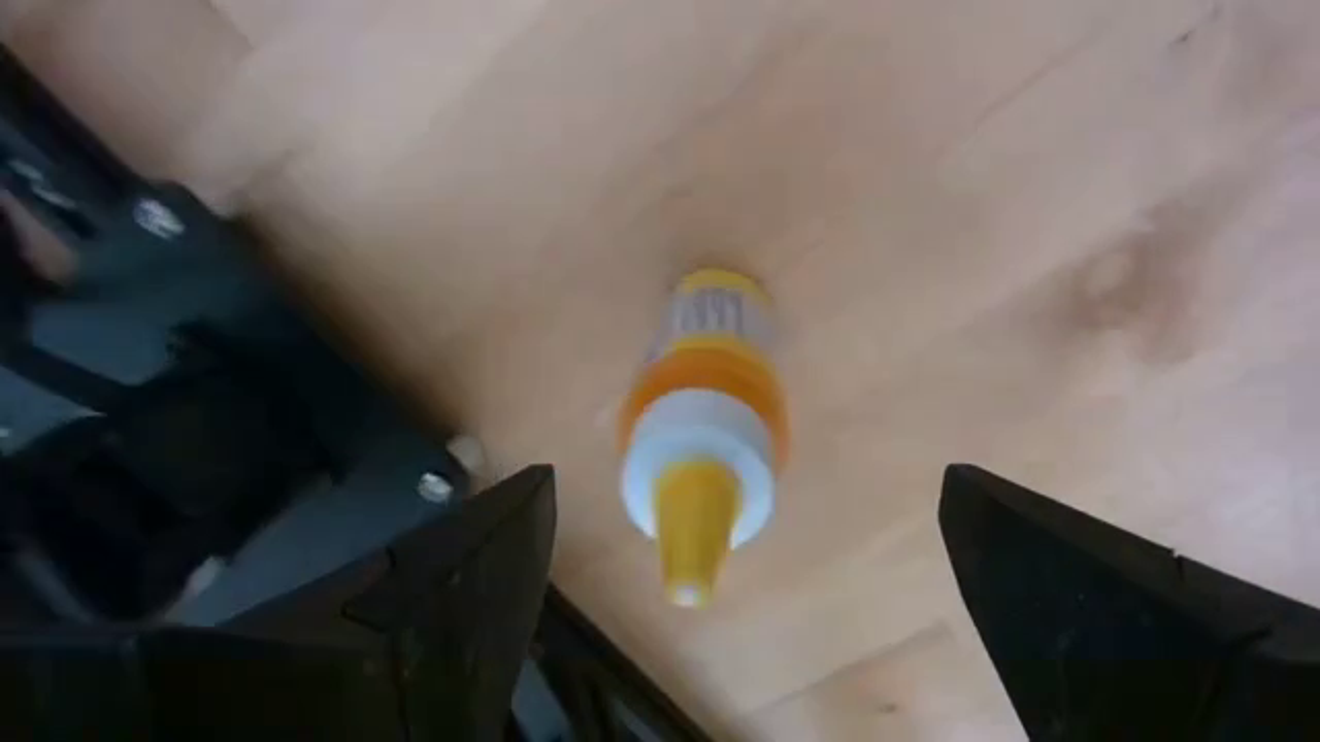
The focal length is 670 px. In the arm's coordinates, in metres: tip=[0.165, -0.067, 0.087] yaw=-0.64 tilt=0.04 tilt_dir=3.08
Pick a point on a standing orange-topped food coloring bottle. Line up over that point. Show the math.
Standing orange-topped food coloring bottle: pixel (702, 435)
Going straight down, the gripper lands at: (727, 494)
Error right in the image: about -0.005 m
Error up in the image: about 0.006 m
Image right, in the arm's axes = (cos(yaw), sin(yaw)) = (cos(-0.64), sin(-0.64)) = (0.802, -0.597)
Image up, in the arm's axes = (-sin(yaw), cos(yaw)) = (0.597, 0.802)
Move = error right * image right + error up * image up = -0.005 * (0.802, -0.597) + 0.006 * (0.597, 0.802) = (0.000, 0.008) m
New position = tip + move = (0.165, -0.067) + (0.000, 0.008) = (0.165, -0.059) m
Length of the move = sqrt(0.000^2 + 0.008^2) = 0.008 m
Lined up before the move (within 0.02 m)? 0.008 < 0.02, so yes
